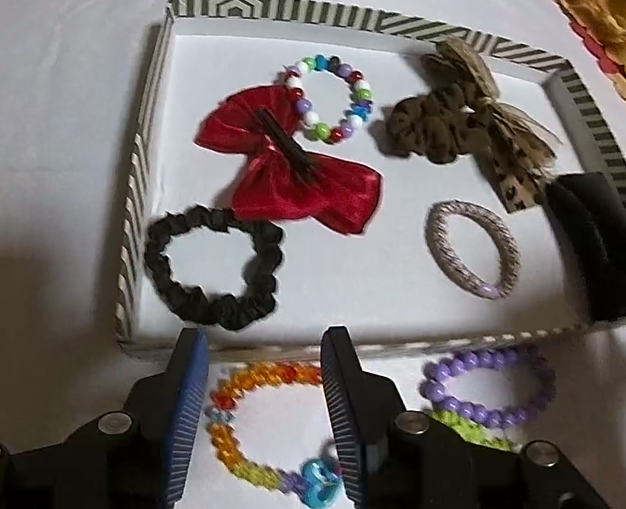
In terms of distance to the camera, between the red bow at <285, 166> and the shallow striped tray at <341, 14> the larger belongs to the shallow striped tray.
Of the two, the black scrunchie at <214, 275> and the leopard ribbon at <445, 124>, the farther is the leopard ribbon.
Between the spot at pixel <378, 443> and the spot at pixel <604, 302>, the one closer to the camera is the spot at pixel <378, 443>.
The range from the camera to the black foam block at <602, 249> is 23.4 centimeters.
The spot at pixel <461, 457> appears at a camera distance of 7.0 centimeters.
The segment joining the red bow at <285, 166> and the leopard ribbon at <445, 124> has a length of 10.8 centimeters.
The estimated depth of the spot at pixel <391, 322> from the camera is 21.4 centimeters.
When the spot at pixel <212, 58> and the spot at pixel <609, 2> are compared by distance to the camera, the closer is the spot at pixel <212, 58>.
